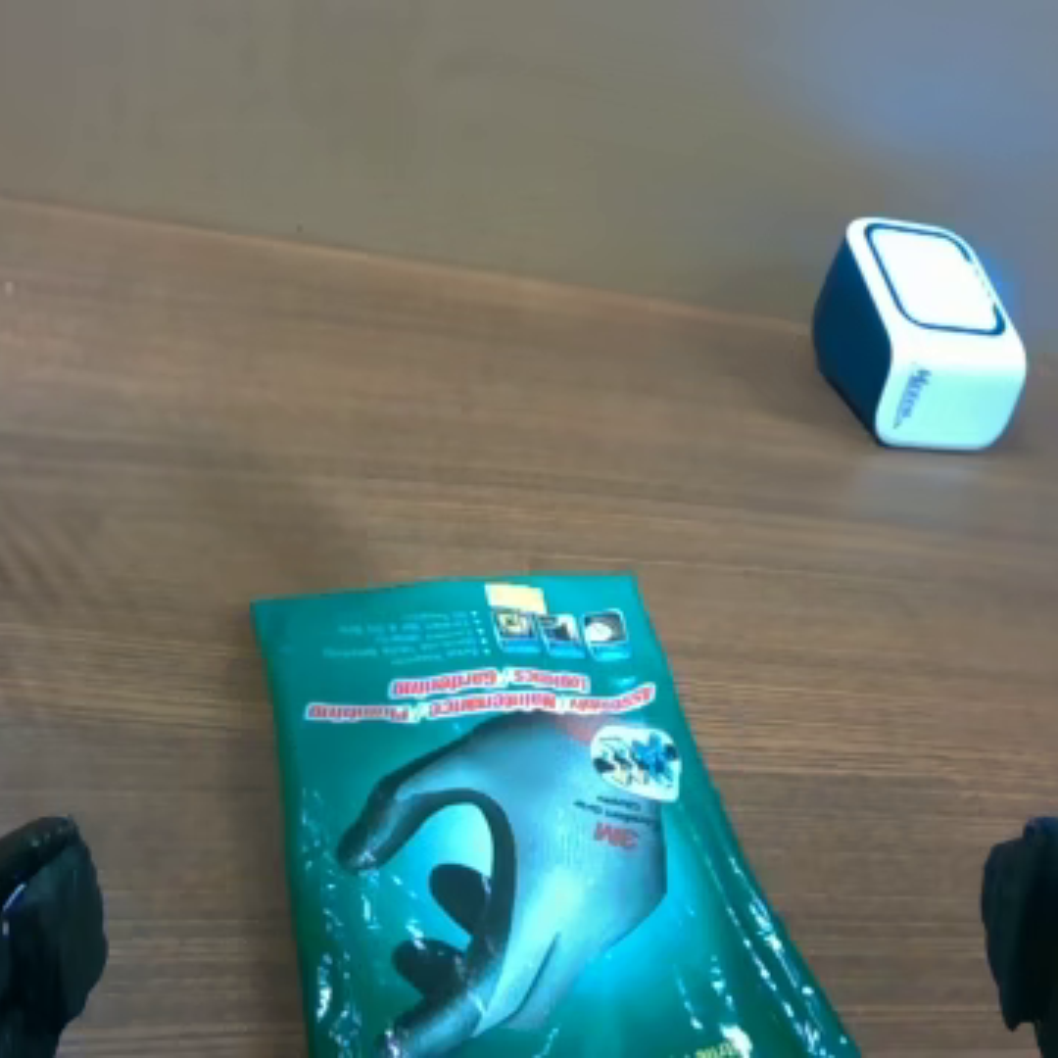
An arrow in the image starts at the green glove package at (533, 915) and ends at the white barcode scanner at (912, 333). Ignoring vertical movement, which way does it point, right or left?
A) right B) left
A)
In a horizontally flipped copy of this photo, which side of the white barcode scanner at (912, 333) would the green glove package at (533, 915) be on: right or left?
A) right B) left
A)
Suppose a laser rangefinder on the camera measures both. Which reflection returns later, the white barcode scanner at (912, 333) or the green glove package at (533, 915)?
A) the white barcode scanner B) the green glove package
A)
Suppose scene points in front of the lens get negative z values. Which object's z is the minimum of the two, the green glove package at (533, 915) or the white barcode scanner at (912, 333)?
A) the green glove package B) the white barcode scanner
B)
